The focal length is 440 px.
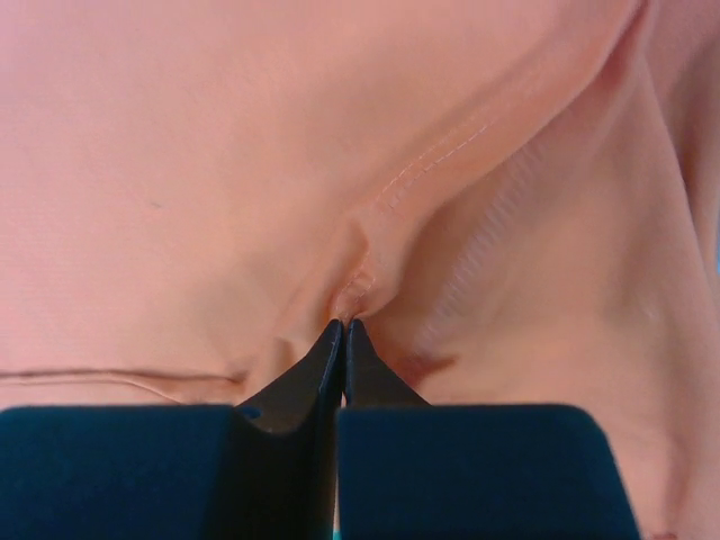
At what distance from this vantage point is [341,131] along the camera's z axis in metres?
0.139

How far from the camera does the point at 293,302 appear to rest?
169 millimetres

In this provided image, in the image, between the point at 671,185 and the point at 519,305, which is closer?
the point at 671,185

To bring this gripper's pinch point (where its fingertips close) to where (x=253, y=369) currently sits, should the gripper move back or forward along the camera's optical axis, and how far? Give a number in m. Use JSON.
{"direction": "forward", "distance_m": 0.038}

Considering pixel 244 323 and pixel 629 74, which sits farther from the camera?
pixel 244 323

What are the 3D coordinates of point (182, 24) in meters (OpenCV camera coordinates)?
(-0.057, -0.079, 0.138)

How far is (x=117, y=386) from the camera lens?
0.214 metres

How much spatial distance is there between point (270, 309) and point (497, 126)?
0.105m

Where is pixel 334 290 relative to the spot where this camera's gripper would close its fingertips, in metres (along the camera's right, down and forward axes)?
(-0.004, -0.013, 0.010)

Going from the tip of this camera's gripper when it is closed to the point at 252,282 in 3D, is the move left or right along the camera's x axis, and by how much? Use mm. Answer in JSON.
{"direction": "left", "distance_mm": 37}

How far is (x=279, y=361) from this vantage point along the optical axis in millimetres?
179

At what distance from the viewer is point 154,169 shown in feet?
0.530

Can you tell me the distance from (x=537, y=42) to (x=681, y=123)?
44 millimetres

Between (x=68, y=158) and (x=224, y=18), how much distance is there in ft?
0.283

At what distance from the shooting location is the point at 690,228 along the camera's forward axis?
12.3 cm

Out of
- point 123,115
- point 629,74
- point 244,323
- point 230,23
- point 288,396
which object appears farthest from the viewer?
point 244,323

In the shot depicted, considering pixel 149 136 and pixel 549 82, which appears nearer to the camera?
pixel 549 82

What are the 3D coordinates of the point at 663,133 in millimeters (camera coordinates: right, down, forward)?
(80, -37, 117)

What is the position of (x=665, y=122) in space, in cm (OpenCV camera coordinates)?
(8.0, -4.0, 11.6)

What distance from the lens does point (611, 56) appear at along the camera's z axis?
11.2 centimetres

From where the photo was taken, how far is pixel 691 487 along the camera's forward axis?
0.152 metres

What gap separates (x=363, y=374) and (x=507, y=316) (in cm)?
7.1

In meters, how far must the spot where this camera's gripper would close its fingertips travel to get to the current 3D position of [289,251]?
0.036

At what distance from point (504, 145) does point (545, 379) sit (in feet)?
0.268

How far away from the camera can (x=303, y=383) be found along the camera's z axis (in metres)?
0.092

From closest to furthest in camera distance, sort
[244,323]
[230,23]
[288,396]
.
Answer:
[288,396] < [230,23] < [244,323]

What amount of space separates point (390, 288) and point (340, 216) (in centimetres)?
3.0
